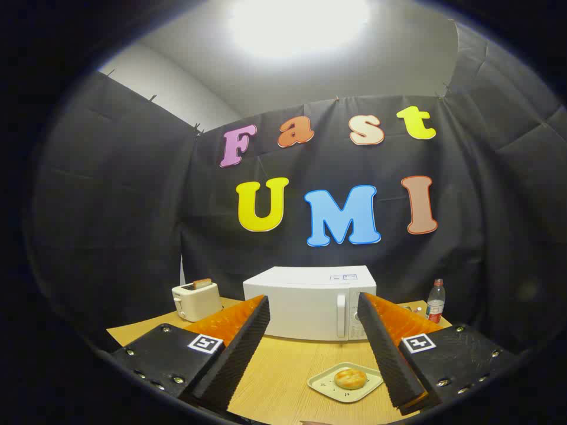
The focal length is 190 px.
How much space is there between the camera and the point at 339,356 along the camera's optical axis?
1.229 feet

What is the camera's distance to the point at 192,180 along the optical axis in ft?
4.065

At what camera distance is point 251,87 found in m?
2.008

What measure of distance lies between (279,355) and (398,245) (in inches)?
26.43

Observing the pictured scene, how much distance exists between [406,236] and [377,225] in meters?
0.144

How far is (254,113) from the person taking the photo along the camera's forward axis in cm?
253.3

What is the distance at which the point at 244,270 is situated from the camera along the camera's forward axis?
970 mm

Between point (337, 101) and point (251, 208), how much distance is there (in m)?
0.913

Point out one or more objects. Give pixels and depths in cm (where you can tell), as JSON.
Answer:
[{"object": "small pale square plate", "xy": [325, 386]}, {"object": "wooden table", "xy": [281, 372]}, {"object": "clear plastic bottle", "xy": [435, 301]}, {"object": "small cream toaster", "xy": [195, 301], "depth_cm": 63.2}]

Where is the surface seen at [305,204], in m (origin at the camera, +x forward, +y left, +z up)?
(0.911, -0.101, 0.044)

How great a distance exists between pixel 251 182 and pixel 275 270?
1.904 ft

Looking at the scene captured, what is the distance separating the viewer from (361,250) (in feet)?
2.514

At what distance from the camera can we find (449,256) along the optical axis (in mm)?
593

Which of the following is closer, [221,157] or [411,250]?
[411,250]

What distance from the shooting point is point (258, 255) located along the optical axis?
953 millimetres

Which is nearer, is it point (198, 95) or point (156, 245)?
point (156, 245)

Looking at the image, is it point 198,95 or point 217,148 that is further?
point 198,95

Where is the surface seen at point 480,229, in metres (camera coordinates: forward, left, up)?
(0.537, -0.894, -0.082)
